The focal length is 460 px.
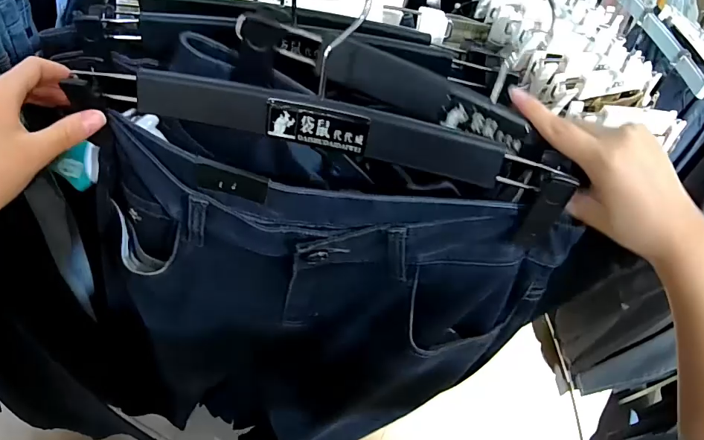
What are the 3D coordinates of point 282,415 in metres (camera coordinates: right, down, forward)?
(-0.078, 0.255, 0.558)

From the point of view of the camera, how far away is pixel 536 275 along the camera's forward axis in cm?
32.3

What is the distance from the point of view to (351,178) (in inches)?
12.74

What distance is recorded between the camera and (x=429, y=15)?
0.361 meters

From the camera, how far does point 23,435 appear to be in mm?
879

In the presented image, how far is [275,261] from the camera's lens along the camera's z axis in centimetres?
33.9

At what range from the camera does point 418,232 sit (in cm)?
30.9

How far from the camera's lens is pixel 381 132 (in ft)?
0.842

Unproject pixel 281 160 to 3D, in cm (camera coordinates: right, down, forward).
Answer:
(-4.7, -4.0, 30.0)

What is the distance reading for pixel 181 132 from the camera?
1.048ft

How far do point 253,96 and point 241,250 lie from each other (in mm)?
125

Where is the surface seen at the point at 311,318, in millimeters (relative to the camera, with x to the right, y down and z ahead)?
(-35, 89, 413)

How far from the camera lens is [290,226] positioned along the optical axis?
299mm

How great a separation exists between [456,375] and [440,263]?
0.531 feet
